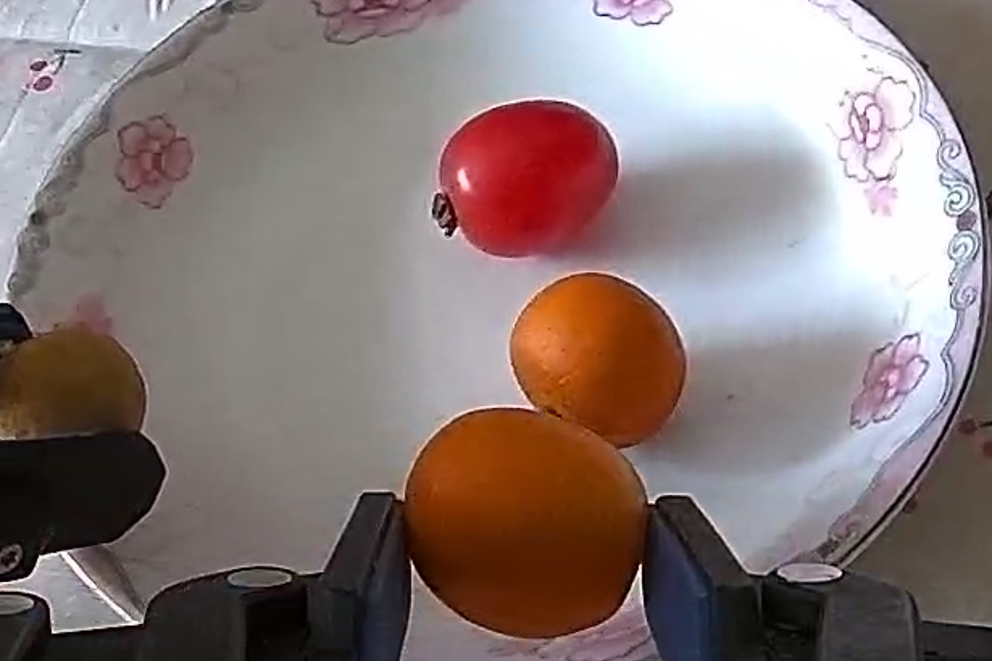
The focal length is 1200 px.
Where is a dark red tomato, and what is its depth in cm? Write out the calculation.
Pixel: (521, 171)
Opposite edges: (439, 165), (611, 190)
Span in pixels = sqrt((611 - 439)^2 + (190 - 165)^2) = 174 px
Physical span ≈ 3.3 cm
Depth = focal length * physical span / span in pixels = 1200 * 3.3 / 174 = 22.8 cm
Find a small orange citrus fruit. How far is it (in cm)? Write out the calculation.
Pixel: (521, 513)
Opposite edges: (488, 627), (558, 418)
Span in pixels = sqrt((558 - 488)^2 + (627 - 418)^2) = 220 px
Physical span ≈ 2.7 cm
Depth = focal length * physical span / span in pixels = 1200 * 2.7 / 220 = 14.7 cm
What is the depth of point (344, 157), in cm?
26.0
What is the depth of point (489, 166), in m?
0.226
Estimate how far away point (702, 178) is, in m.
0.244
